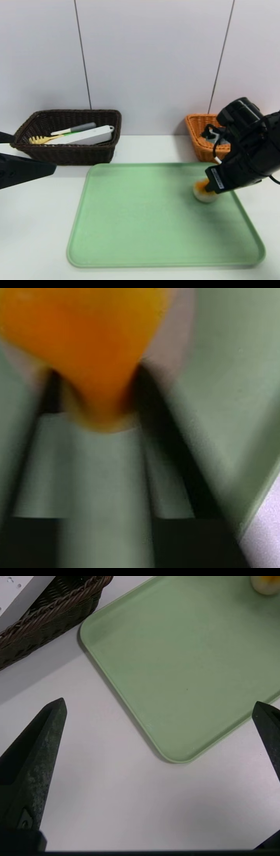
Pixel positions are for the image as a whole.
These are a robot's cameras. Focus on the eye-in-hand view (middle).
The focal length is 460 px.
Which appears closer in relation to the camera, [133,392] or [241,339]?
[133,392]

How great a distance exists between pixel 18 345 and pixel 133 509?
0.09m

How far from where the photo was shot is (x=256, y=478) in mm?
171

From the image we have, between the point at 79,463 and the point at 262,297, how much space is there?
0.08 meters

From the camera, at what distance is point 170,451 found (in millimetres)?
93

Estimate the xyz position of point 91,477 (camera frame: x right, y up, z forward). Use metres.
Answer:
(-0.019, -0.018, 0.170)

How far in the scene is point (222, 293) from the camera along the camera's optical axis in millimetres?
150

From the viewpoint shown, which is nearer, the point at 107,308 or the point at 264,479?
the point at 107,308

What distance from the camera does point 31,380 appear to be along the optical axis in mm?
126

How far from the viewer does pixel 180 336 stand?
144 mm

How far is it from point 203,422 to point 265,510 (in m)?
0.04

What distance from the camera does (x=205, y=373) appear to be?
15.9 cm

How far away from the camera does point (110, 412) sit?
0.383 feet

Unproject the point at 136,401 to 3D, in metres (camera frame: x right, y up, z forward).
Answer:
(-0.001, 0.006, 0.108)

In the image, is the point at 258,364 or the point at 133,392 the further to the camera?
the point at 258,364

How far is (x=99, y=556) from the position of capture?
0.18 meters

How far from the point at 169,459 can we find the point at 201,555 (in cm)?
2.1
